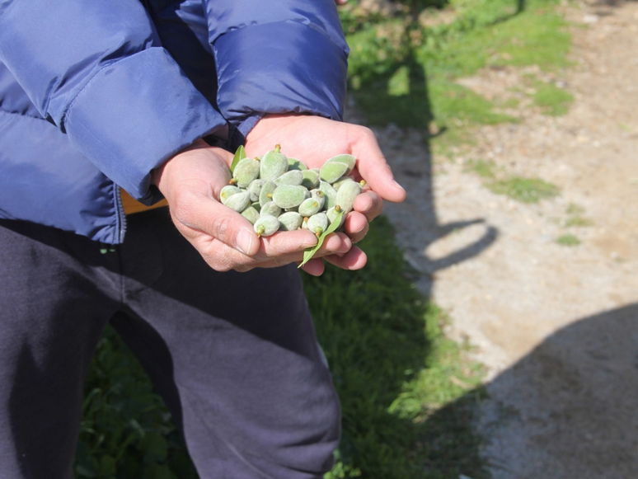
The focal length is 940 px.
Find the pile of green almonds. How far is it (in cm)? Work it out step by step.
Location: (292, 191)
Opposite edges: (219, 193), (361, 191)
Size in pixels = √((361 − 219)² + (193 − 191)²) = 142 px
Physical size ≈ 12.0 cm
Depth = focal length × physical size ÷ size in pixels = 940 × 12.0 ÷ 142 = 79.4 cm
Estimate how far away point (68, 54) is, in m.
0.746
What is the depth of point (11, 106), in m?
0.786
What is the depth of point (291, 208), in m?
0.806
